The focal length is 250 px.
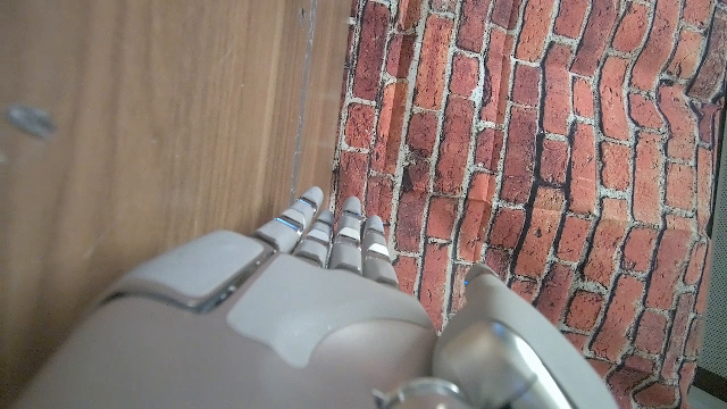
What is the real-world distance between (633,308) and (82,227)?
0.818 metres

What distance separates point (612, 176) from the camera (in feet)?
1.720

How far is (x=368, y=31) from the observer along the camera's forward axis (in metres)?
0.523

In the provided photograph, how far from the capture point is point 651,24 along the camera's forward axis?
53.6 cm

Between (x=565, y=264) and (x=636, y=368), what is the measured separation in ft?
0.919

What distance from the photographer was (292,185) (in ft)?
0.841

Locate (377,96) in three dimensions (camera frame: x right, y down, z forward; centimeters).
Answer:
(2.0, -22.8, 52.9)

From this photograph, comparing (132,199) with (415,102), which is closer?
(132,199)

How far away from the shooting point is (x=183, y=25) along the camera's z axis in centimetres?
9.5

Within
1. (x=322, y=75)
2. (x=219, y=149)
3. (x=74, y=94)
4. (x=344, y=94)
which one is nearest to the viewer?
(x=74, y=94)

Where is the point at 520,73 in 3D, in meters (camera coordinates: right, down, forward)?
(0.326, -0.276, 0.538)

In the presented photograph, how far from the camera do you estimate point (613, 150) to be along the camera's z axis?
1.743 ft

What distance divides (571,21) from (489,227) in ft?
1.442

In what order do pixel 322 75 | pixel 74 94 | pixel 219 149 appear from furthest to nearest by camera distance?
pixel 322 75 > pixel 219 149 > pixel 74 94

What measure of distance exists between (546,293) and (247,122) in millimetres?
659

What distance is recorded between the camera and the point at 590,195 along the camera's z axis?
0.519 metres

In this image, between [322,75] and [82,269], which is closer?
[82,269]

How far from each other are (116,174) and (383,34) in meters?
0.569

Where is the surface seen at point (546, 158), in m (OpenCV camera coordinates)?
(0.370, -0.105, 0.523)

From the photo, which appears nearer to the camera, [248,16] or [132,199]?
[132,199]

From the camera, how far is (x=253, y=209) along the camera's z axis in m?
0.175

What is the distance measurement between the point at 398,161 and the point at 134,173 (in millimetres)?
486

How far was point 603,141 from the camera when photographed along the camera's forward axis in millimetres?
533
